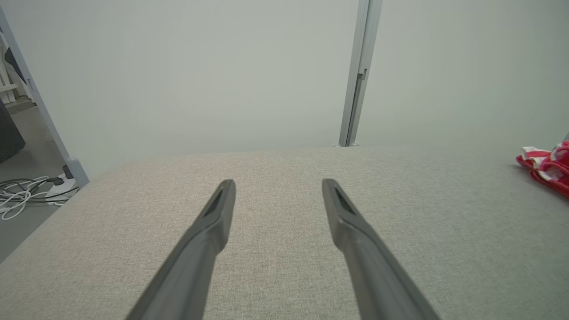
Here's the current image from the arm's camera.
farther from lens, the spot at (116, 271) or the spot at (439, 150) ... The spot at (439, 150).
estimated depth of the spot at (371, 147) ... 19.8 inches.
the spot at (512, 112) depth (from camera) ... 30.9 inches.
point-to-point distance the spot at (116, 271)–the spot at (102, 54) ... 24.6 inches.
